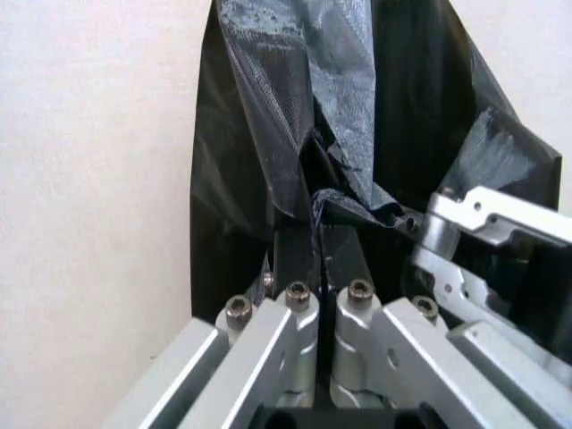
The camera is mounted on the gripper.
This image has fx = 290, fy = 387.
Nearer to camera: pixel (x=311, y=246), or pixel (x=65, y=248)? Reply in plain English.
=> Pixel (x=311, y=246) is nearer.
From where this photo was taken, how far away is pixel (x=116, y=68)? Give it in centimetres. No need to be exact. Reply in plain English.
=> It's about 21 cm away.
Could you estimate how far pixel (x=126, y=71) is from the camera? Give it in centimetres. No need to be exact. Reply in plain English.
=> Looks like 21 cm.
